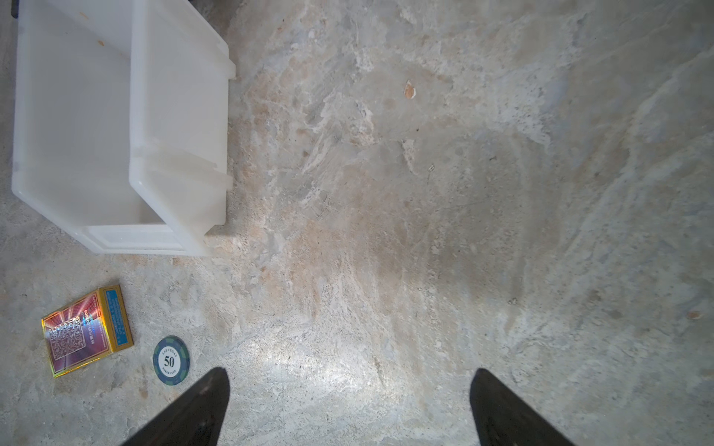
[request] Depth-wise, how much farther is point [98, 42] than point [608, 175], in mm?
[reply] 65 mm.
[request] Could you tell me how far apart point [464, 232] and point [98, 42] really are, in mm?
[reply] 327 mm.
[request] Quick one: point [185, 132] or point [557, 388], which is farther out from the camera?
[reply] Point [185, 132].
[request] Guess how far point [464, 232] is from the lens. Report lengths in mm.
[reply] 167 mm.
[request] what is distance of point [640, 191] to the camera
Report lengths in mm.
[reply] 142 mm.
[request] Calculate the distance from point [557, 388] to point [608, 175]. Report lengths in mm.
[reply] 121 mm.
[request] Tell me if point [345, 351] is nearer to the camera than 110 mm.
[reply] No.
